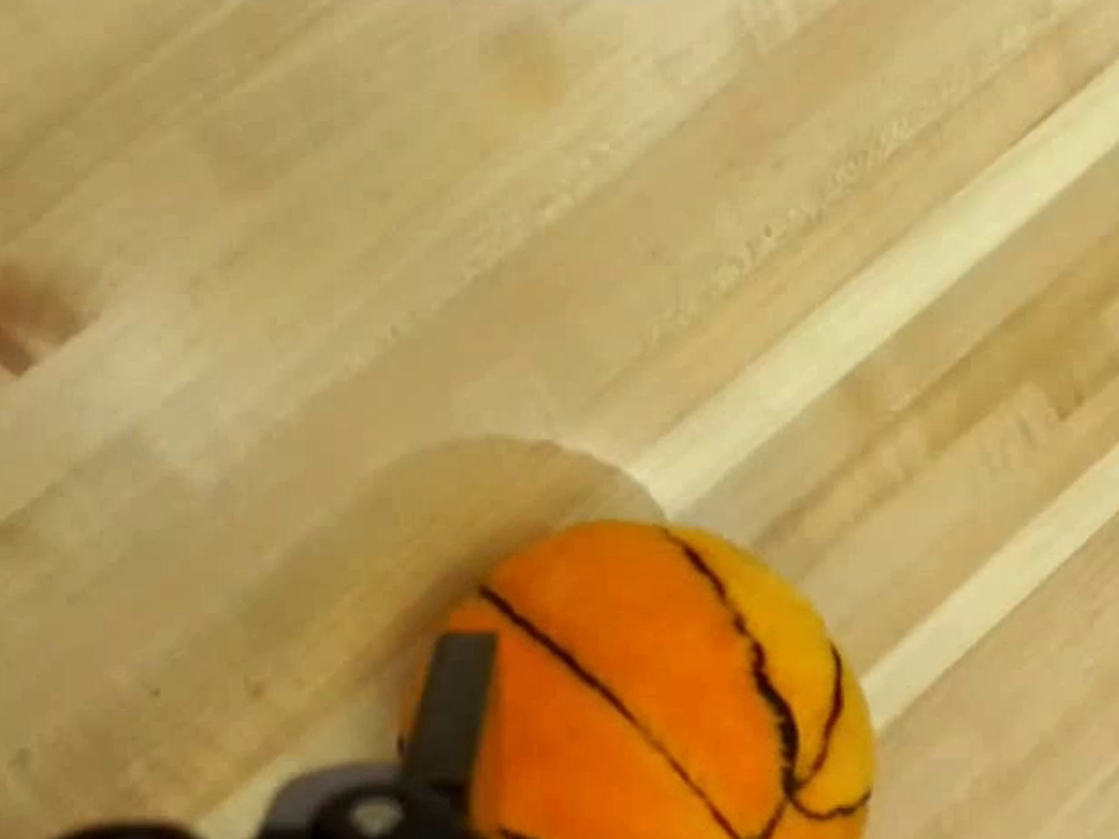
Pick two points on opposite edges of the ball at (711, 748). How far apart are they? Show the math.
Real span: about 13.0 cm
Edges: (449, 617), (862, 824)
Apparent span = sqrt((862 - 449)^2 + (824 - 617)^2) = 462 px
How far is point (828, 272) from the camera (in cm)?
43.3
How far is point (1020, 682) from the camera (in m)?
0.52
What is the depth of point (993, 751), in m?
0.52
